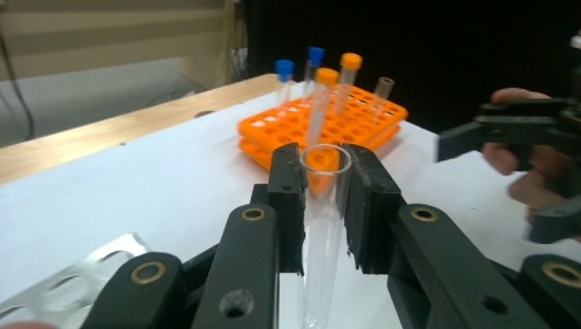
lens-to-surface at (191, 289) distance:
6.5 cm
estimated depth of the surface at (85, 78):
198.9 cm
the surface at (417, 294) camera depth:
7.0 cm
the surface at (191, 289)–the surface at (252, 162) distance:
31.3 cm
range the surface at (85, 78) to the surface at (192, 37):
90.8 cm
